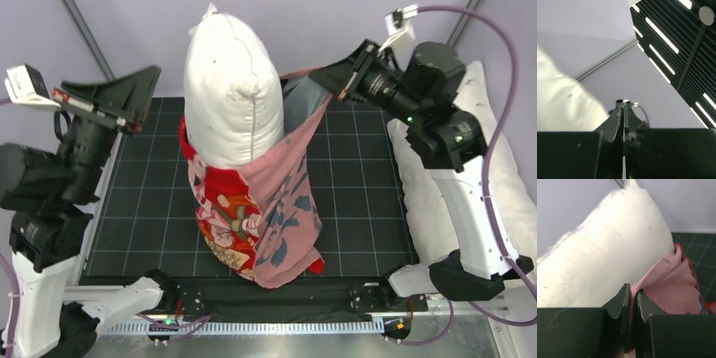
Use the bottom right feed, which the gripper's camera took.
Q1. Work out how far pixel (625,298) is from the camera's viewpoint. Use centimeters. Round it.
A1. 10 cm

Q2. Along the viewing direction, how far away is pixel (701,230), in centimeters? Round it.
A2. 79 cm

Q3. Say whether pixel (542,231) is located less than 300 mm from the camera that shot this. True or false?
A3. False

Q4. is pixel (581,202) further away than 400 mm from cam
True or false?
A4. True

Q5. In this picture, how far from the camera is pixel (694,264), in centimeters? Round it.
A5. 71 cm

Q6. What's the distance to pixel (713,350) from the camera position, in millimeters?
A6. 28 mm

